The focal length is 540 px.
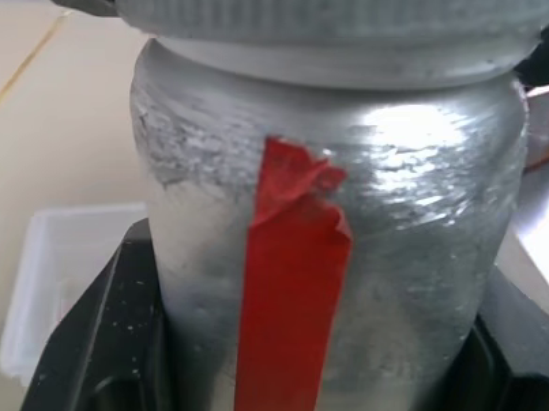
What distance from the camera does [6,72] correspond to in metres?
0.445

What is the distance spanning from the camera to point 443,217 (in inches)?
2.22

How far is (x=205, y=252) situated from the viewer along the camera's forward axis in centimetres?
5.9

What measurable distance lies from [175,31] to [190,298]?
0.099 ft

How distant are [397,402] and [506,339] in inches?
0.59

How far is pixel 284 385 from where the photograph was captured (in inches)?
2.44

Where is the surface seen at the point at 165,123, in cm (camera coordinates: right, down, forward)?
(-1.2, -0.9, 5.7)

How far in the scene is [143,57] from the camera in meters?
0.061

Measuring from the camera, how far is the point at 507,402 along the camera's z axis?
6.4 cm

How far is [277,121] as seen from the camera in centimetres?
5.4

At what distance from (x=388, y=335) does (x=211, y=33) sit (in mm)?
37

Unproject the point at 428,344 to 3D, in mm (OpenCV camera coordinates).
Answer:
(18, 16, 64)

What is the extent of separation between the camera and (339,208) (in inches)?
2.11
